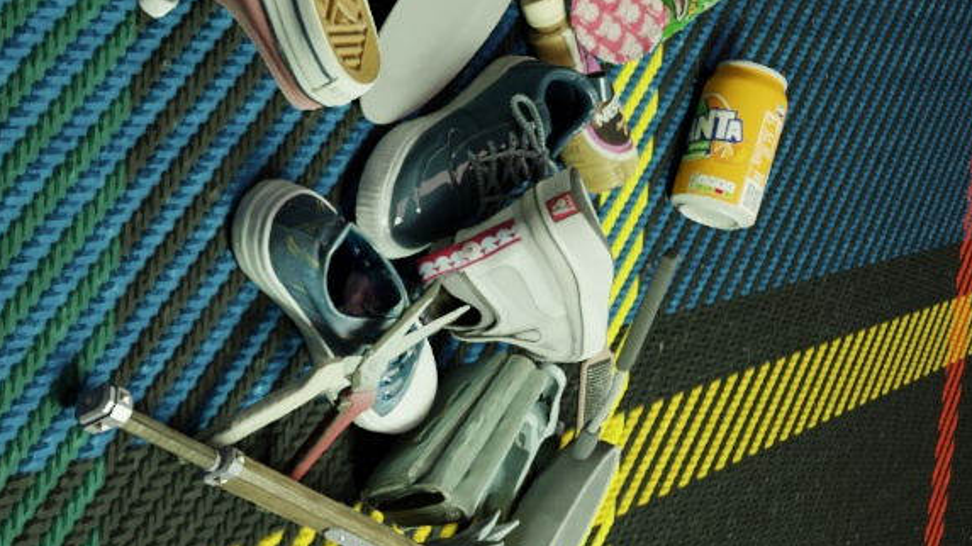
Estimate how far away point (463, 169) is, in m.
1.037
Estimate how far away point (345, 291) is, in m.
0.959
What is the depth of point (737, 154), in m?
1.383
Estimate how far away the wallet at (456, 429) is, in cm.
108.4
